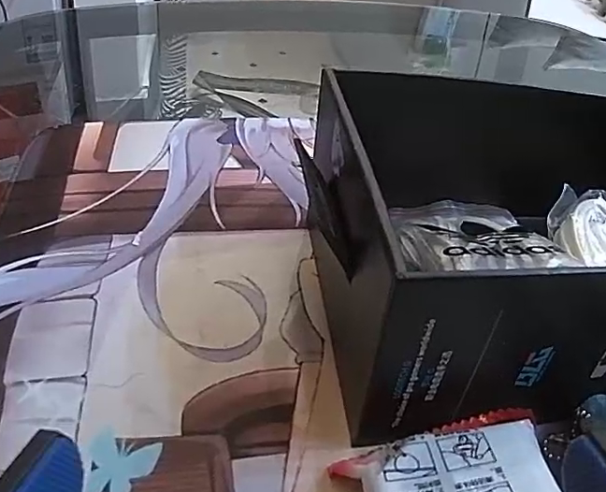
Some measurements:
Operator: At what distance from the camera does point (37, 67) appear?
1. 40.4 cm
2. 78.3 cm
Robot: 1
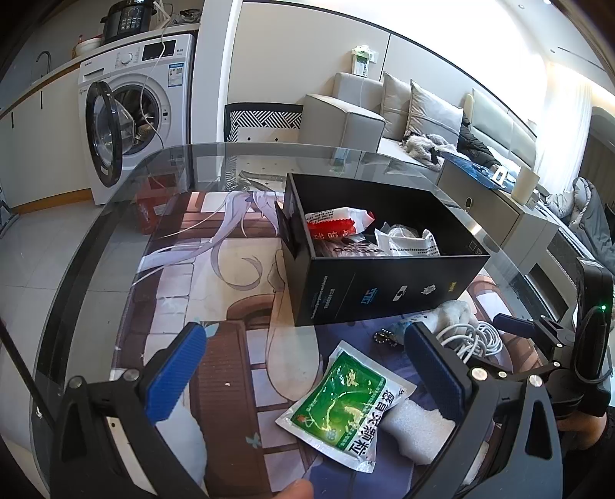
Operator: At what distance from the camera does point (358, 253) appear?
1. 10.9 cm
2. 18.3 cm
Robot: 2
